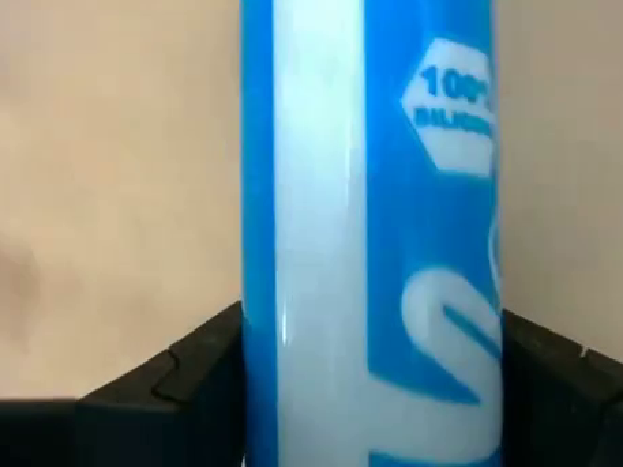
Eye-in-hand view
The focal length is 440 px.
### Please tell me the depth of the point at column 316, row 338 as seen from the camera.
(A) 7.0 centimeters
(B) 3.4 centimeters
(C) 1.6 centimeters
A

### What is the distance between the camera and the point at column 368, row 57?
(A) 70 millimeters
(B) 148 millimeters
A

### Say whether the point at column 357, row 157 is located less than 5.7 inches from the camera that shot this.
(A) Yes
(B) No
A

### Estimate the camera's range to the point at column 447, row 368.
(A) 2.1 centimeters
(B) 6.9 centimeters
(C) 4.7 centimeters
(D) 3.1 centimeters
B

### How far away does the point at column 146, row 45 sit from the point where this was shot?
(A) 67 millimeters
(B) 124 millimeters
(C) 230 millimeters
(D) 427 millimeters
B

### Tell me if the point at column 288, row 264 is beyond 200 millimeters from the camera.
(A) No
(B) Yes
A

